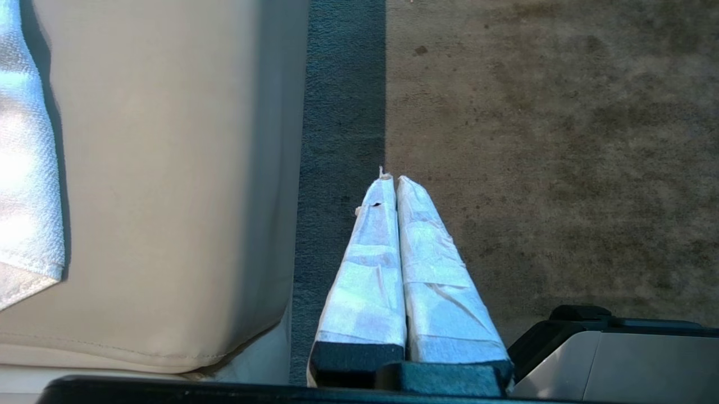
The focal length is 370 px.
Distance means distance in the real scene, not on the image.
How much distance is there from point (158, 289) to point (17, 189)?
0.105m

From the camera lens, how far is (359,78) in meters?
0.712

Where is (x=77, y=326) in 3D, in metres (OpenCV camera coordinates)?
(-0.182, 0.075, 0.232)

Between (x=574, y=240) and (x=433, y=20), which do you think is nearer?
(x=574, y=240)

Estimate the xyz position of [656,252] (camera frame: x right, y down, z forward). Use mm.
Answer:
(534, 77, 650)

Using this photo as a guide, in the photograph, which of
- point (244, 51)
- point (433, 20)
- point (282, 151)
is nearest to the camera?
point (244, 51)

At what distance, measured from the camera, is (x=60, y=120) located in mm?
238

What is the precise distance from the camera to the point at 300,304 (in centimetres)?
65.0

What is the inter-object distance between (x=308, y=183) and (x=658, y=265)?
2.129ft

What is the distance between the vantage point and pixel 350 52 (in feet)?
2.364

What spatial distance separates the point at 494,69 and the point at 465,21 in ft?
0.384

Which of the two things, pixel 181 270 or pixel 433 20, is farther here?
pixel 433 20

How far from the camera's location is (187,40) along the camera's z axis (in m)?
0.249

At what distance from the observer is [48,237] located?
0.227 metres

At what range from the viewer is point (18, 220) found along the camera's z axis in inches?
8.84

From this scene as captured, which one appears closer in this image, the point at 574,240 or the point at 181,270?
the point at 181,270

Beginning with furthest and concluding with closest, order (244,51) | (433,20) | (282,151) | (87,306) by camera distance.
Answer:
(433,20) → (282,151) → (244,51) → (87,306)

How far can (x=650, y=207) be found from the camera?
0.661 m

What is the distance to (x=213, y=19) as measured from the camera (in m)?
0.254

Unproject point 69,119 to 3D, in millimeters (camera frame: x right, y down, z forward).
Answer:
(-192, -60, 238)

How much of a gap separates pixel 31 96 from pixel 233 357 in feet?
0.754

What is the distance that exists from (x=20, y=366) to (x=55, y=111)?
171mm

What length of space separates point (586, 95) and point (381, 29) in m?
0.420
